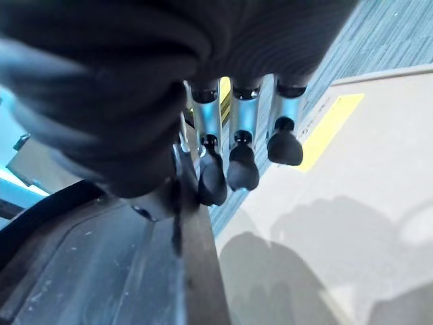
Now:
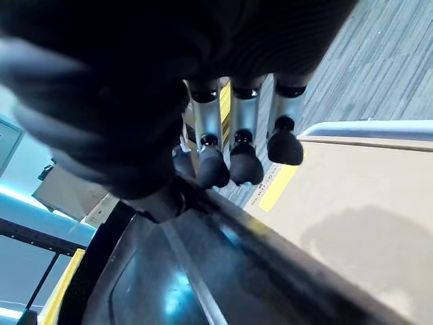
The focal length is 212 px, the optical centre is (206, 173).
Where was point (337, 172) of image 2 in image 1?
[411, 122]
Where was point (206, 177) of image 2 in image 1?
moved
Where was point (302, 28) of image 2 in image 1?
on the gripper
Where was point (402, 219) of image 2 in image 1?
out of view
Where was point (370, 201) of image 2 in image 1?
out of view
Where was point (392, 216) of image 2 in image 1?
out of view
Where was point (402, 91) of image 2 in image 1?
hidden
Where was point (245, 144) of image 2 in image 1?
on the gripper
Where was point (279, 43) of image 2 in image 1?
on the gripper
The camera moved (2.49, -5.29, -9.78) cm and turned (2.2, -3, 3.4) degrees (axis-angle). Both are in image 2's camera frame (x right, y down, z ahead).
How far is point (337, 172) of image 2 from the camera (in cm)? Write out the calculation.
Match in image 1: (411, 122)
Lens distortion: small
Corrected for the turn = (411, 122) rotated by (-2.2, 3, -3.4) degrees = (428, 115)
Disparity in x = 428 - 337 = 91 px
Pixels from centre = 428 - 206 = 222 px
Depth = (focal length * move right - pixels from centre * move ahead) / disparity = (212 * 2.49 - 222 * (-9.78)) / 91 = (527.88 - (-2171.16)) / 91 = 2699.04 / 91 = 29.7 cm
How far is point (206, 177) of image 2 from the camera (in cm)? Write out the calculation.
Match in image 1: it moved, so can't triangulate
Depth ~ 10.7 cm
